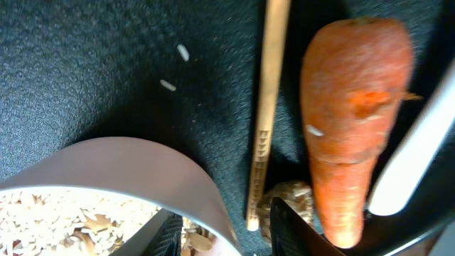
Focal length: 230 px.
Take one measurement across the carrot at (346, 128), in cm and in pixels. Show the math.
Actual span: about 3.2 cm
Edges: (303, 120), (388, 137)
Span in the image = sqrt((388 - 303)^2 + (137 - 120)^2) = 87 px
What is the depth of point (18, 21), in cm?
8.6
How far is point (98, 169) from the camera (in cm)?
7.5
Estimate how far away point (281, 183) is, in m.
0.120
